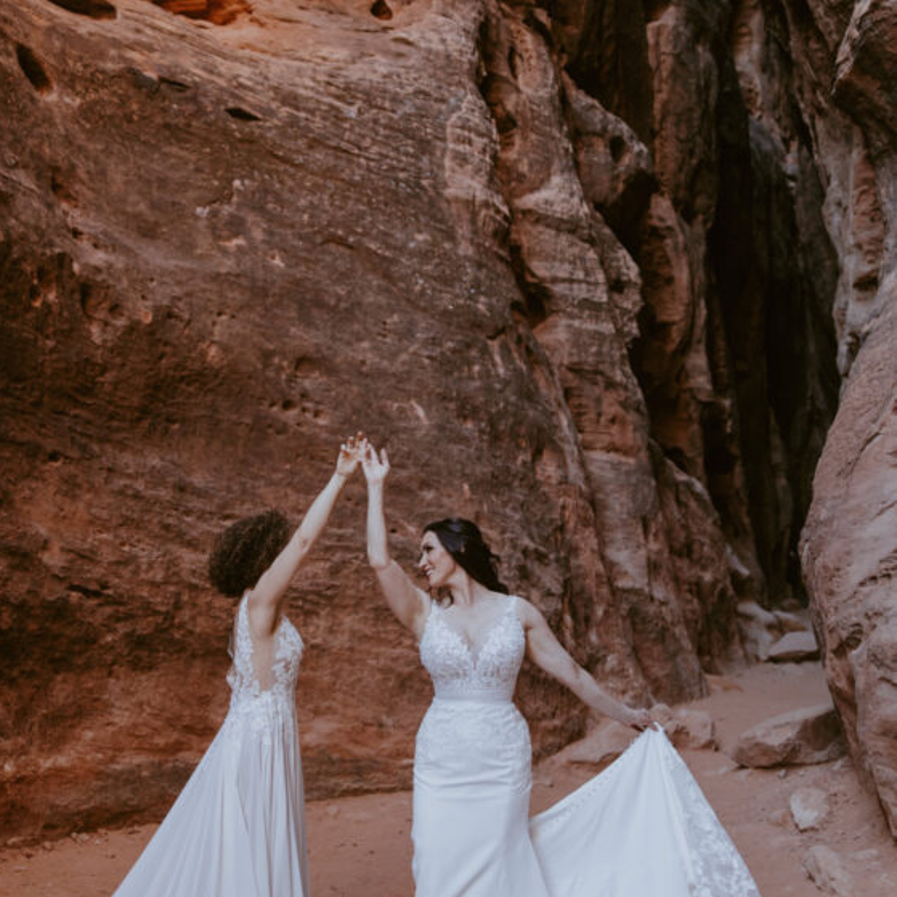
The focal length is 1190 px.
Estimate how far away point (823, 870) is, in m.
5.320
